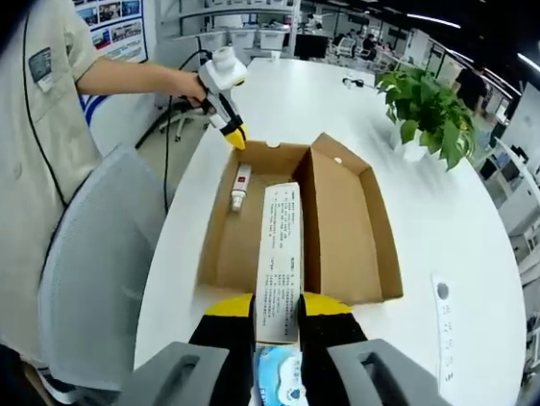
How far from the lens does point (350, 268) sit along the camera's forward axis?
26.8 centimetres

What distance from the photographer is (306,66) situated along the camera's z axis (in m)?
1.149

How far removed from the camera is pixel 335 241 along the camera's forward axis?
28.0 centimetres

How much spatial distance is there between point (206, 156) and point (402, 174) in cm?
54.8

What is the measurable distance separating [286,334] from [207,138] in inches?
21.84

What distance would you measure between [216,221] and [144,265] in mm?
185

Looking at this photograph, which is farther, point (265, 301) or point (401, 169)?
point (401, 169)

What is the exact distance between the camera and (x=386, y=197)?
0.437m

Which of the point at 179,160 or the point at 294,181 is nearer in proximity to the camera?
the point at 294,181

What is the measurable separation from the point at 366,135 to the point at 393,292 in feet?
1.733

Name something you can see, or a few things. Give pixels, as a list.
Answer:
- grey mesh chair (94, 267)

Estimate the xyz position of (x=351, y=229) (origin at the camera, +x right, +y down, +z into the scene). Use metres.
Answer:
(0.136, 0.044, 0.319)

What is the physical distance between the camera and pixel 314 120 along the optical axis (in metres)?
0.633

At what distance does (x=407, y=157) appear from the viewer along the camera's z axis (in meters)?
0.537

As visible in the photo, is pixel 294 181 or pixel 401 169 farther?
pixel 401 169

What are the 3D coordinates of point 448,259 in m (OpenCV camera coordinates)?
(0.424, 0.133, 0.329)

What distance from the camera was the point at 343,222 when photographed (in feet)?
1.035

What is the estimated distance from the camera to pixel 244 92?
2.530ft
